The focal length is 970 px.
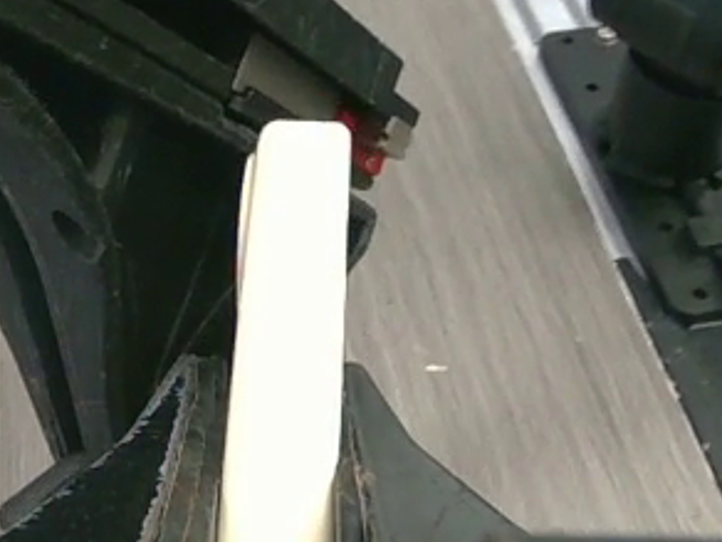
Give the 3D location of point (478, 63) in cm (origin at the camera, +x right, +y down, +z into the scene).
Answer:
(6.5, -11.7, 55.1)

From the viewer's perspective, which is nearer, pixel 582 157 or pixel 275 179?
pixel 275 179

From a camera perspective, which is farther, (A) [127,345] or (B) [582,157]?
(B) [582,157]

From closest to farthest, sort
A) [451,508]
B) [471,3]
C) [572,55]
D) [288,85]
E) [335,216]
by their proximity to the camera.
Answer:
[451,508]
[335,216]
[288,85]
[572,55]
[471,3]

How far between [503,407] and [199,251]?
0.270 metres

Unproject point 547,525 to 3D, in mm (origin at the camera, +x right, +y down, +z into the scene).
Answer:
(71, 98, 379)

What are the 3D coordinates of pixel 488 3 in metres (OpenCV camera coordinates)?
(0.075, -0.160, 0.586)

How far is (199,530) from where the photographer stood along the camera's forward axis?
87 millimetres

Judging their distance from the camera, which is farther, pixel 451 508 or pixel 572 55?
pixel 572 55

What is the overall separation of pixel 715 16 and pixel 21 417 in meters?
0.322

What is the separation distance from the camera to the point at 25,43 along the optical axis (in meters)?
0.116

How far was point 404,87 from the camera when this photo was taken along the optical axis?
1.760 ft

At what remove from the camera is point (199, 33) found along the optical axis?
138mm

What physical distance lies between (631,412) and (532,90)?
20.2 centimetres

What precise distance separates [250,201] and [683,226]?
0.380 metres

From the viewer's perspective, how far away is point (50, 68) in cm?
12.4

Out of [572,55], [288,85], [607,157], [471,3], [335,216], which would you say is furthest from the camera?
[471,3]

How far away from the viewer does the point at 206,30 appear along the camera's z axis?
0.139 m

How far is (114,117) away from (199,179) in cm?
2.3

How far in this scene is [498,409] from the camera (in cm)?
41.1

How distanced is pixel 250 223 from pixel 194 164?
0.132 feet

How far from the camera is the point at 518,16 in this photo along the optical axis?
0.578 metres

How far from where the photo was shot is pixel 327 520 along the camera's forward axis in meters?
0.095
